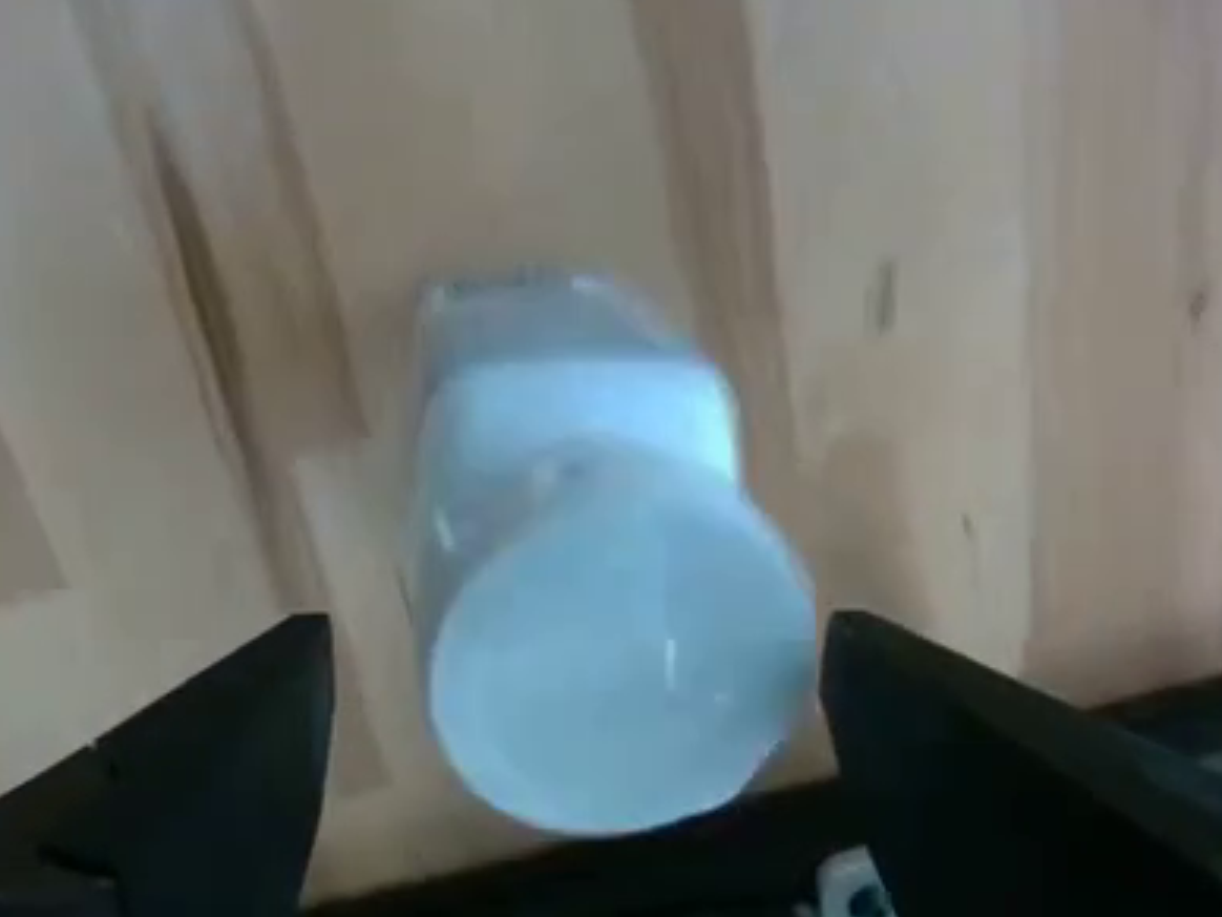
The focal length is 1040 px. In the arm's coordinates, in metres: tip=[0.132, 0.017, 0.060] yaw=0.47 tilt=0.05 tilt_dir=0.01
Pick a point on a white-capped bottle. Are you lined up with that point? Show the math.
White-capped bottle: at (606, 644)
Where the gripper would land: (606, 680)
Offset right in the picture: about -0.002 m
Offset up in the picture: about 0.011 m
Picture right, in the arm's axes = (cos(yaw), sin(yaw)) = (cos(0.47), sin(0.47)) = (0.892, 0.453)
Picture up, in the arm's axes = (-sin(yaw), cos(yaw)) = (-0.453, 0.892)
Move = offset right * picture right + offset up * picture up = -0.002 * (0.892, 0.453) + 0.011 * (-0.453, 0.892) = (-0.007, 0.009) m
Target = tip + move = (0.132, 0.017) + (-0.007, 0.009) = (0.125, 0.026) m
Distance to move = sqrt((-0.007)^2 + 0.009^2) = 0.011 m
Lined up (within 0.02 m)? 0.011 < 0.02, so yes
